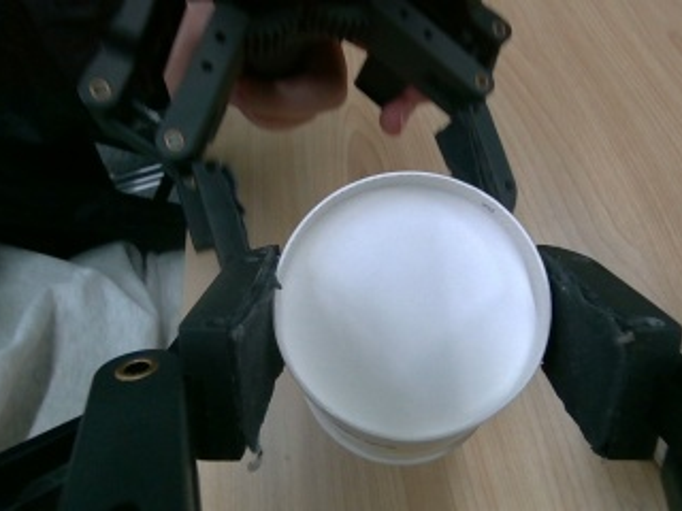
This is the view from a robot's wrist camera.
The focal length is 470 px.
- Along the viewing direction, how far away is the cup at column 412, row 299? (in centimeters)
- Approximately 8.7 cm
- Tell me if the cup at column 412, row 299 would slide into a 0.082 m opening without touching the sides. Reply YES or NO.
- YES
